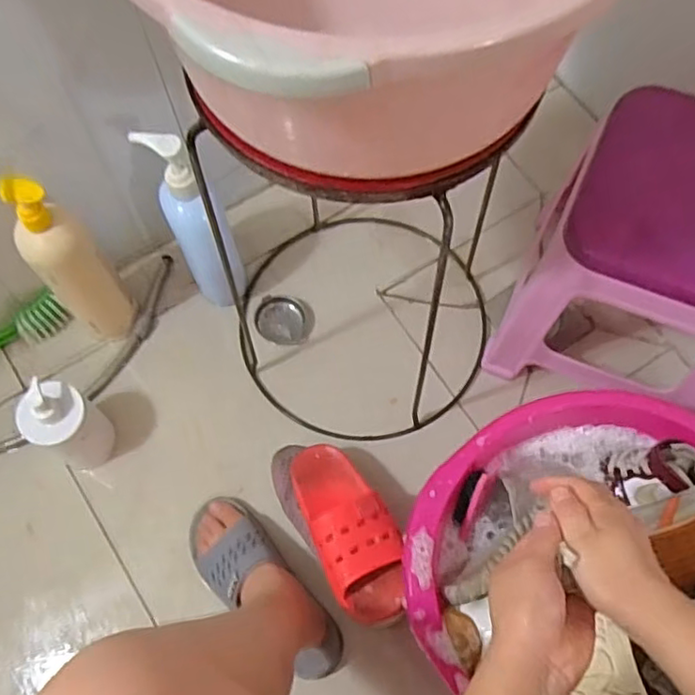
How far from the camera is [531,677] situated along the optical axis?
340 millimetres

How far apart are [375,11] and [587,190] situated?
0.28 m

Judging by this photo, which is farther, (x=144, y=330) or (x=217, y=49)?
(x=144, y=330)

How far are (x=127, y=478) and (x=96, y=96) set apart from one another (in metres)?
0.46

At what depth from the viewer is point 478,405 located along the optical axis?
88.5 cm

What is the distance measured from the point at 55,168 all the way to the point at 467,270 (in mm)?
545

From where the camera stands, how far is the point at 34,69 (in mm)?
728

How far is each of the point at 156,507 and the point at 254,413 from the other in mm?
184

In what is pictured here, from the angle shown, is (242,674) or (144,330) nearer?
(242,674)

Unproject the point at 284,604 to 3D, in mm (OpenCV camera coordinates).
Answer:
(-66, 268, 605)

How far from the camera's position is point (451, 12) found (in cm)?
57.6

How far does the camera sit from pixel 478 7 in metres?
0.56

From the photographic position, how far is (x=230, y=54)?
342mm

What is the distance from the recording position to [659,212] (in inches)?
26.82

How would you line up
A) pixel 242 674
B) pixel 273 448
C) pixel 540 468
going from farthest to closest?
pixel 273 448
pixel 540 468
pixel 242 674

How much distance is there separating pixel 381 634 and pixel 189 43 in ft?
2.13

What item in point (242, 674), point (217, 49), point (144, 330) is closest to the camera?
point (217, 49)

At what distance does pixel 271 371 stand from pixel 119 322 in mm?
220

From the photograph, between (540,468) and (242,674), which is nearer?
(242,674)

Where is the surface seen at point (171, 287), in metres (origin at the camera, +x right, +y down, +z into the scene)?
(-0.259, -0.072, 0.967)

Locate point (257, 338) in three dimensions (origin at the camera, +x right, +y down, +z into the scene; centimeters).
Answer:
(-12.9, 0.1, 92.1)

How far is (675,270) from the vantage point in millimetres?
668

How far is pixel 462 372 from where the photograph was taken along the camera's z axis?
89.6 cm
